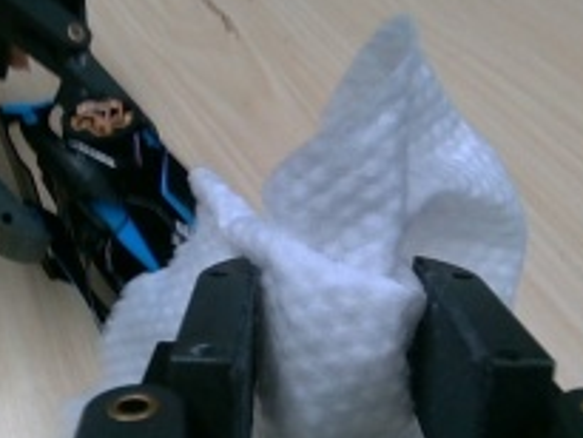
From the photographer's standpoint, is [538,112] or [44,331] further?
[538,112]

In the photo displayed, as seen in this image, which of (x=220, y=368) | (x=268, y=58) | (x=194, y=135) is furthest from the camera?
(x=268, y=58)

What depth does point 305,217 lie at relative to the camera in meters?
0.101

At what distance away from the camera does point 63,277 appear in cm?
20.8

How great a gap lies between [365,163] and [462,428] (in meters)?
0.042

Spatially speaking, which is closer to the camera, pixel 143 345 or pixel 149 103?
pixel 143 345

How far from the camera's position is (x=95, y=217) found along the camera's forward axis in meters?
0.164

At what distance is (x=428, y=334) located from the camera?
0.289ft

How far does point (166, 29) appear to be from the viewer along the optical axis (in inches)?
13.07

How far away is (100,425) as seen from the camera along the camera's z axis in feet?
0.205

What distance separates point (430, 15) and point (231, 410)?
324mm

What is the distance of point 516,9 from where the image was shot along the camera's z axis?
0.362 m

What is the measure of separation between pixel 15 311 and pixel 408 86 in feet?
0.524

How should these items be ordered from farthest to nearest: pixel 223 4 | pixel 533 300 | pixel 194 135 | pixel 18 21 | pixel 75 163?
pixel 223 4 > pixel 194 135 > pixel 533 300 > pixel 18 21 > pixel 75 163

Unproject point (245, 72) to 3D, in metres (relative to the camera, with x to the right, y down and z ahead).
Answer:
(-0.023, -0.071, 0.306)

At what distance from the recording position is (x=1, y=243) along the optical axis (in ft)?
0.544

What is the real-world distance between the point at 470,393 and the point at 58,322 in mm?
160

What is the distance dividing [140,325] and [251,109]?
183 mm

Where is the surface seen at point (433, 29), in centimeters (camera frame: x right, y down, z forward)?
(7.6, -10.1, 34.3)

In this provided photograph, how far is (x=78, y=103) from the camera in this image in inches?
6.99

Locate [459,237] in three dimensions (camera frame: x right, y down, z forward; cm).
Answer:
(3.2, 0.4, 11.9)

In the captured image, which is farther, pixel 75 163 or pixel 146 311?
pixel 75 163
